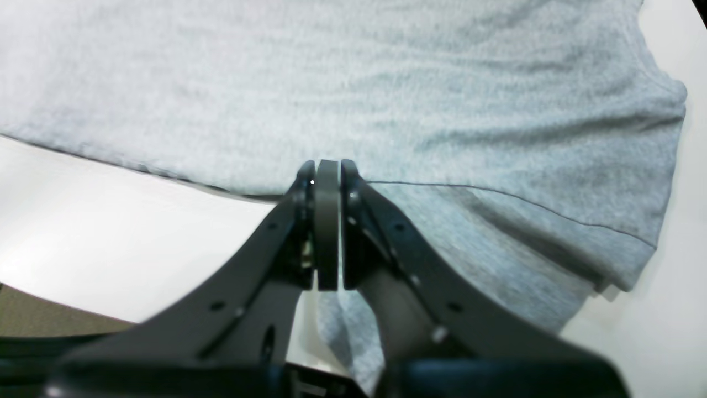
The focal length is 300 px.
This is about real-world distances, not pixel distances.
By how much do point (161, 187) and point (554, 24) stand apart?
357 mm

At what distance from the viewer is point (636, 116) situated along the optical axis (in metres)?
0.250

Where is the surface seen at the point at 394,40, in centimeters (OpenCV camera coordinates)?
(3.4, -13.2, 25.2)

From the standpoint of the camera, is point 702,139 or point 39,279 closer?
point 39,279

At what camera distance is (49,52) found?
224 millimetres

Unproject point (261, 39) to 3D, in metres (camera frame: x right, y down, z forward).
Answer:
(-0.074, -0.127, 0.240)

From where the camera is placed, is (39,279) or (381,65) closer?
(39,279)

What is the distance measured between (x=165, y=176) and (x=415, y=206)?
0.563 ft

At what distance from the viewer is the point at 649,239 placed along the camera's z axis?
0.701 feet

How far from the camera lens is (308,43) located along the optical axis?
0.243 meters

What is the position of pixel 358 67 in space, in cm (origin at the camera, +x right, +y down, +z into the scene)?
(0.4, -10.4, 24.0)

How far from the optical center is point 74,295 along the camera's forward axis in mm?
175

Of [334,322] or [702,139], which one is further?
[702,139]

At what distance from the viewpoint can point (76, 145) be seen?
208 mm

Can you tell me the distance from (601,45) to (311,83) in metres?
0.266

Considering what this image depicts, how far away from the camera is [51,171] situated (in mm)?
197

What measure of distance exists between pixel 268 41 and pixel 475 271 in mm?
231

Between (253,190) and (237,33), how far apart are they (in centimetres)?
13.3

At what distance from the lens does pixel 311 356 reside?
0.566ft

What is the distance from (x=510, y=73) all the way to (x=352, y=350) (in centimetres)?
24.6

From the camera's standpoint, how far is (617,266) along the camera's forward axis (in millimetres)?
204
